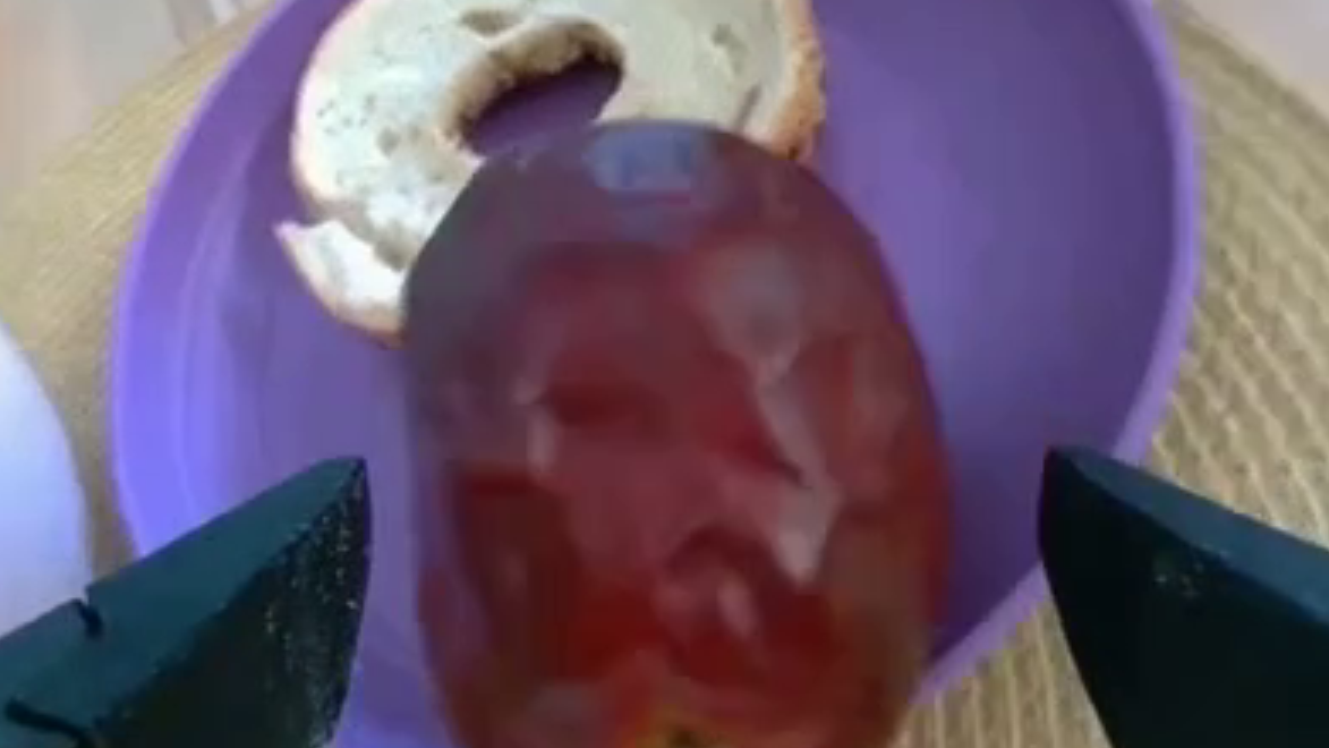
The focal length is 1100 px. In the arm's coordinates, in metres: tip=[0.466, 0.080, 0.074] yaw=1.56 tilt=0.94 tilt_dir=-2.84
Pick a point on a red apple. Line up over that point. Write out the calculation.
Red apple: pixel (684, 481)
Spot straight below the gripper: (714, 501)
Offset right in the image ≈ -0.003 m
Offset up in the image ≈ 0.002 m
Image right, in the arm's axes = (cos(yaw), sin(yaw)) = (cos(1.56), sin(1.56)) = (0.011, 1.000)
Image up, in the arm's axes = (-sin(yaw), cos(yaw)) = (-1.000, 0.011)
Move = offset right × image right + offset up × image up = -0.003 × (0.011, 1.000) + 0.002 × (-1.000, 0.011) = (-0.002, -0.003) m
Target = tip + move = (0.466, 0.080) + (-0.002, -0.003) = (0.464, 0.077) m
Distance to move = √((-0.002)² + (-0.003)²) = 0.004 m
Lined up before moving (within 0.02 m)? 0.004 < 0.02, so yes
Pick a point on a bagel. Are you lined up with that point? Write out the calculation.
Bagel: pixel (548, 39)
Spot straight below the gripper: (714, 501)
Offset right in the image ≈ -0.046 m
Offset up in the image ≈ 0.121 m
Image right, in the arm's axes = (cos(yaw), sin(yaw)) = (cos(1.56), sin(1.56)) = (0.011, 1.000)
Image up, in the arm's axes = (-sin(yaw), cos(yaw)) = (-1.000, 0.011)
Move = offset right × image right + offset up × image up = -0.046 × (0.011, 1.000) + 0.121 × (-1.000, 0.011) = (-0.122, -0.045) m
Target = tip + move = (0.466, 0.080) + (-0.122, -0.045) = (0.344, 0.035) m
Distance to move = √((-0.122)² + (-0.045)²) = 0.130 m
Lined up (within 0.02 m)? 0.130 ≥ 0.02, so no
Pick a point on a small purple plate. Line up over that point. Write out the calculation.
Small purple plate: pixel (1024, 141)
Spot straight below the gripper: (714, 501)
Offset right in the image ≈ 0.038 m
Offset up in the image ≈ 0.077 m
Image right, in the arm's axes = (cos(yaw), sin(yaw)) = (cos(1.56), sin(1.56)) = (0.011, 1.000)
Image up, in the arm's axes = (-sin(yaw), cos(yaw)) = (-1.000, 0.011)
Move = offset right × image right + offset up × image up = 0.038 × (0.011, 1.000) + 0.077 × (-1.000, 0.011) = (-0.077, 0.039) m
Target = tip + move = (0.466, 0.080) + (-0.077, 0.039) = (0.389, 0.119) m
Distance to move = √((-0.077)² + 0.039²) = 0.086 m
Lined up before moving (within 0.02 m)? 0.086 ≥ 0.02, so no
